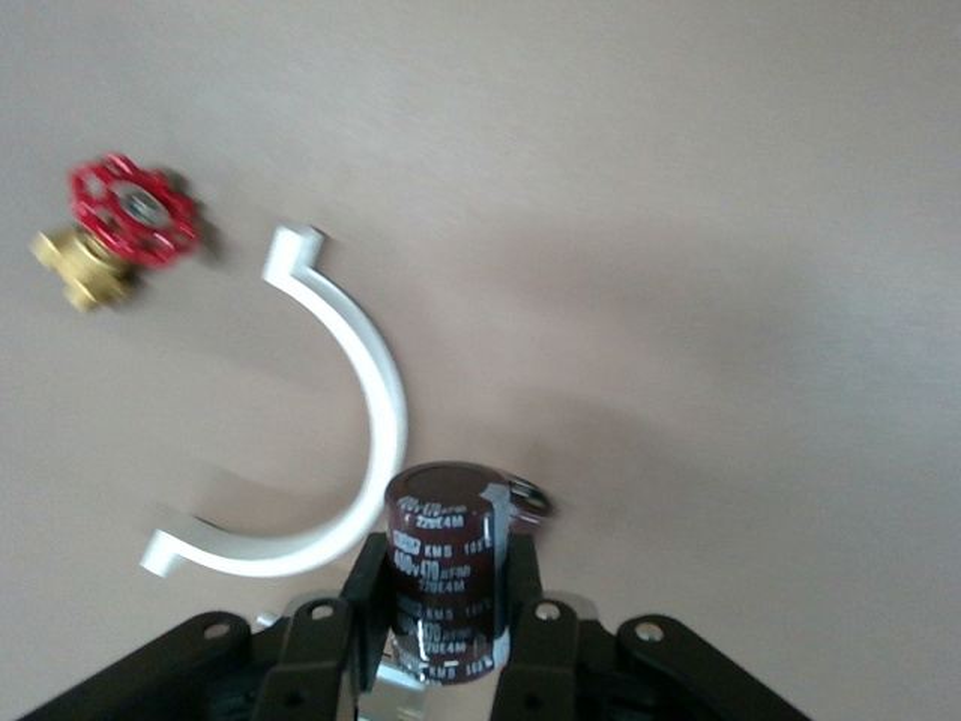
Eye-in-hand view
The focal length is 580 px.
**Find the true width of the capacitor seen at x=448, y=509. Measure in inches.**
1.0 in.

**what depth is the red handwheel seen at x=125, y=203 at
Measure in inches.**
9.5 in.

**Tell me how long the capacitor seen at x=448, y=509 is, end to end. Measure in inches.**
2.0 in.

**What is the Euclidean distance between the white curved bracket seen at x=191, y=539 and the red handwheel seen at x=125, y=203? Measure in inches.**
6.7 in.

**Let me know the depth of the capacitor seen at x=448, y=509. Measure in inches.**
5.1 in.

